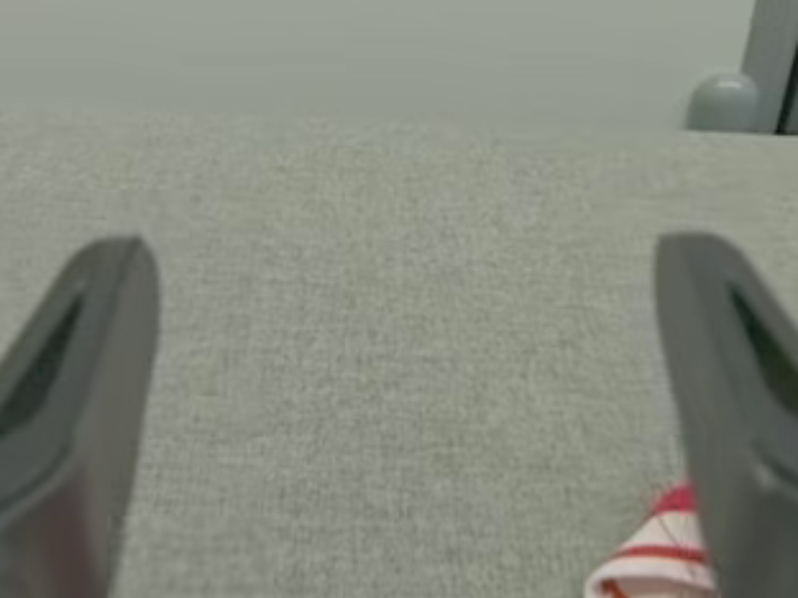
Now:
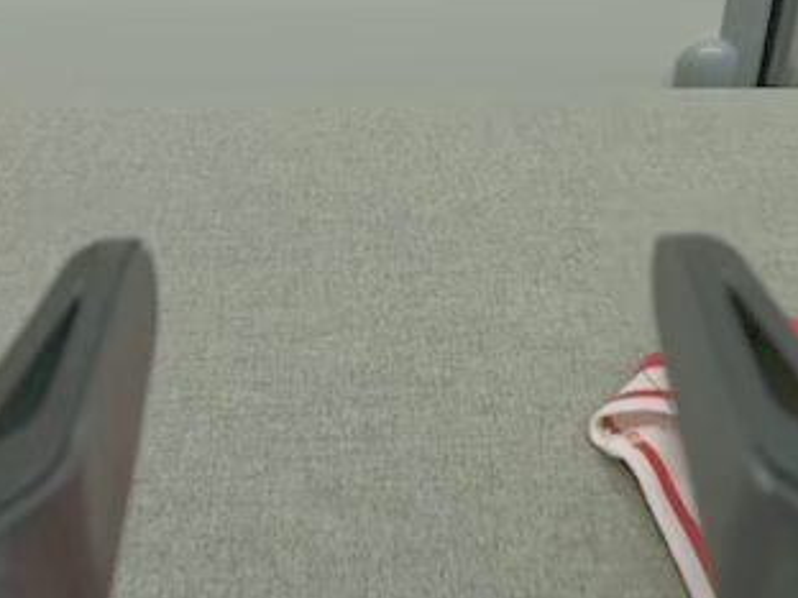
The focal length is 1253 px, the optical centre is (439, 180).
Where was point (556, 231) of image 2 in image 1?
[553, 309]
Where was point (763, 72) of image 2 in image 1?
[785, 114]
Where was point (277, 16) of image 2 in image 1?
[258, 26]
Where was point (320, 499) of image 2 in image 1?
out of view
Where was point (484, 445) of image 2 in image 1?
out of view
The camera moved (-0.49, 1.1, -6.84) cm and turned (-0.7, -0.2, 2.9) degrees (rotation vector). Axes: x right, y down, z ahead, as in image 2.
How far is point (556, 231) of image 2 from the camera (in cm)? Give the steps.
Same point in image 1: (553, 309)
Lens distortion: small
Without the rotation = (553, 309) rotated by (0.7, 0.2, -2.9) degrees = (563, 288)
Parallax in y = 288 − 231 = 57 px
Pixels from centre = 288 − 180 = 108 px
Depth = (focal length × move down − pixels from centre × move ahead) / parallax = (1253 × 1.1 − 108 × (-6.84)) / 57 = (1378.3 − (-738.72)) / 57 = 2117.02 / 57 = 37.1 cm
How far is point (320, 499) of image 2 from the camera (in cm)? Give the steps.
Same point in image 1: out of view, so can't triangulate
Depth by eye ≈ 27.4 cm
